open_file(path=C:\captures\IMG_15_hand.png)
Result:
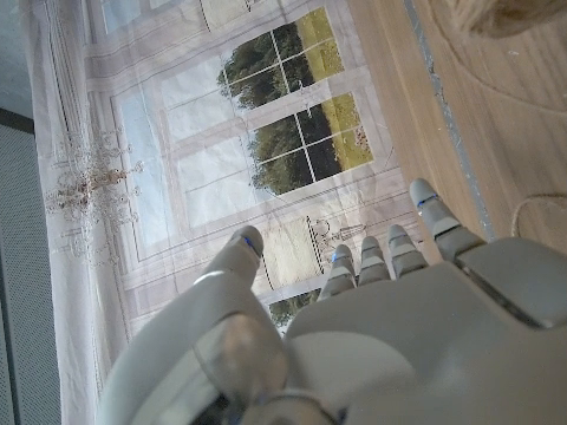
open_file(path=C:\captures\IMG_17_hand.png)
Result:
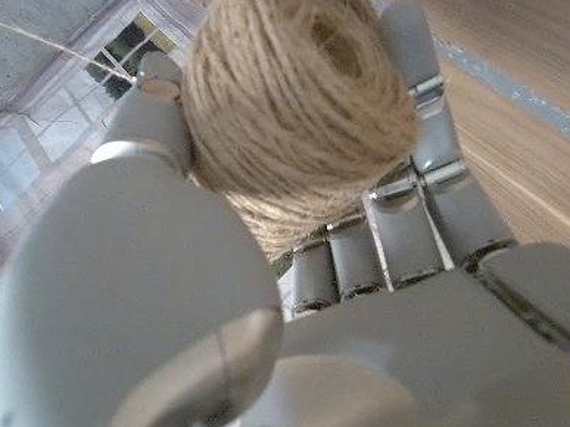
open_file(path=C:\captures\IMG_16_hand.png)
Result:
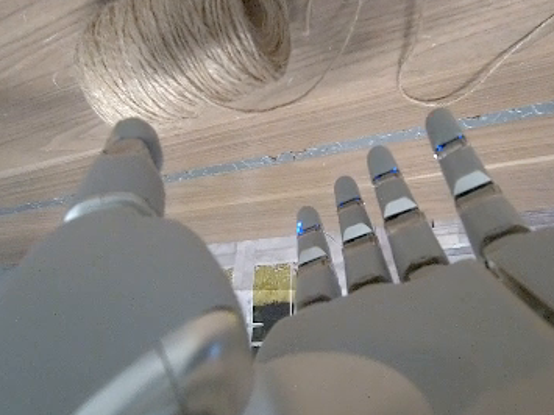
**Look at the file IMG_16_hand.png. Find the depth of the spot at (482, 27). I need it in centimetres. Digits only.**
21.4

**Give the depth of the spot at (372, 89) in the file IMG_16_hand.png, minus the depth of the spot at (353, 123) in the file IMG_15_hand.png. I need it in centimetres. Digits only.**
-26.4

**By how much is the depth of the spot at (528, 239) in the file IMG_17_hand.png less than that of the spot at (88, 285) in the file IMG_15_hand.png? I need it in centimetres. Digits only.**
27.7

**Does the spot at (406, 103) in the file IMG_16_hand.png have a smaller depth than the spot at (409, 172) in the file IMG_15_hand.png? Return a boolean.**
true

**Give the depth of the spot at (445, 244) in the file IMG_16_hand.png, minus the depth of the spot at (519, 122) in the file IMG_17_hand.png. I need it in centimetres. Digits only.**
25.8

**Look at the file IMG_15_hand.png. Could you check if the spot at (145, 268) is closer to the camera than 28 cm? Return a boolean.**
false

